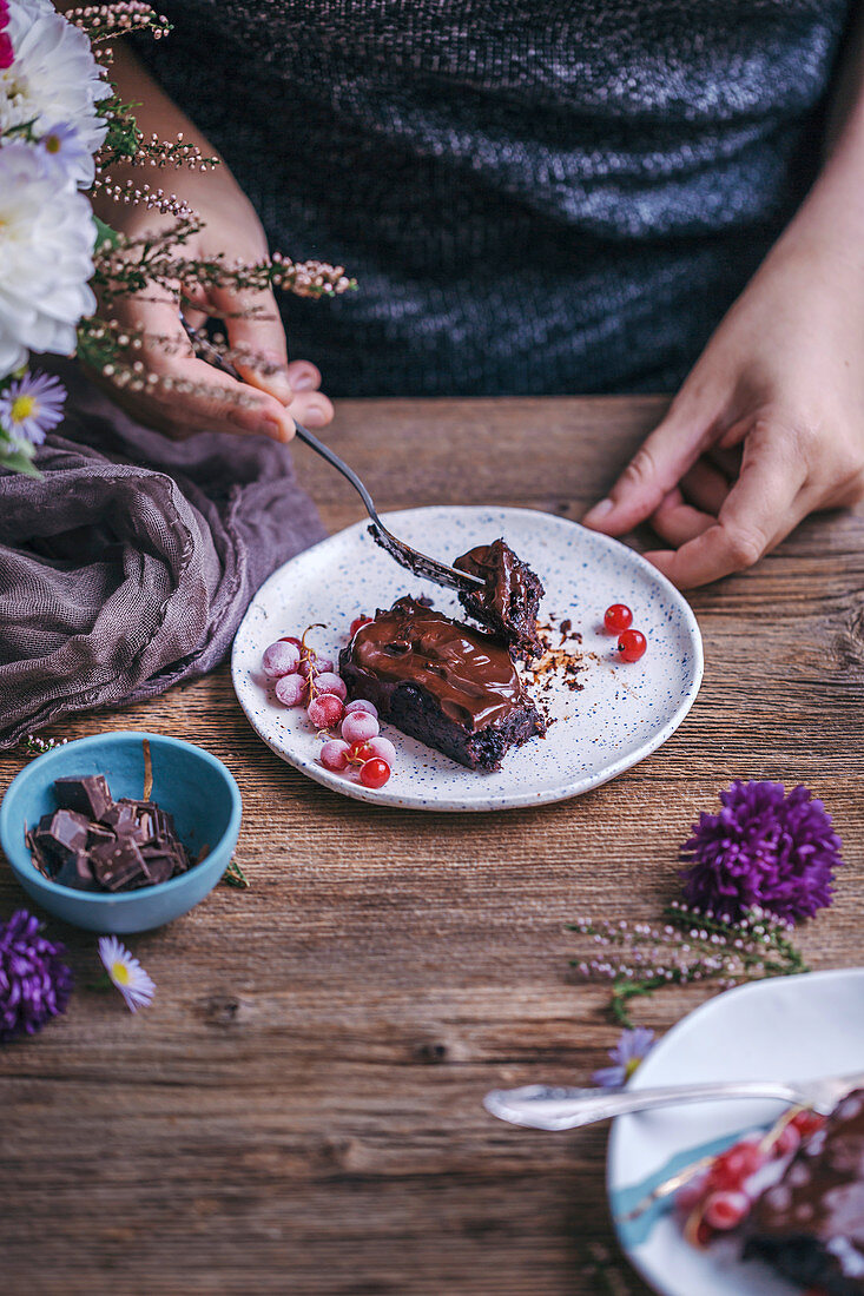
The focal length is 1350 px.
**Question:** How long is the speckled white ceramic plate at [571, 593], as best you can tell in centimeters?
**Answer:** 20.0

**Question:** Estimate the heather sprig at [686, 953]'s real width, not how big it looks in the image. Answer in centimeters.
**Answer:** 2.9

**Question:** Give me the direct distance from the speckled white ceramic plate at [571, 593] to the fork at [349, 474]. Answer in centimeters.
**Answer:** 11.5

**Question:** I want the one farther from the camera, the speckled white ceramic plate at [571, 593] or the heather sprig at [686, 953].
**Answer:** speckled white ceramic plate

